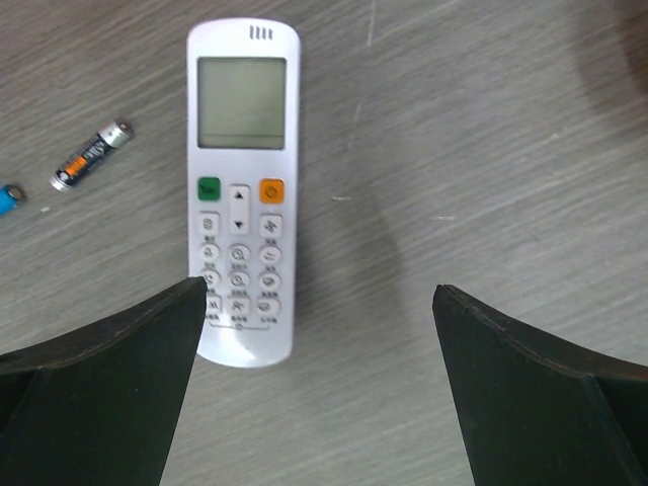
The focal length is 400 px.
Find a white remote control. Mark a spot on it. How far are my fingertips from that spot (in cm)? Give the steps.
Where the fingertips would meet: at (318, 290), depth ≈ 14.9 cm
White remote control: at (241, 60), depth ≈ 15.8 cm
Forward = object depth − fingertip depth = 15.8 − 14.9 = 0.9 cm
Right of the fingertips ≈ -3.1 cm
Down from the fingertips ≈ -9.1 cm
Straight-line distance = √(forward² + right² + down²) = √(0.9² + (-3.1)² + (-9.1)²) = 9.7 cm
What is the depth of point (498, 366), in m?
0.094
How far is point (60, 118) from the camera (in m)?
0.184
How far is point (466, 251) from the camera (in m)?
0.184
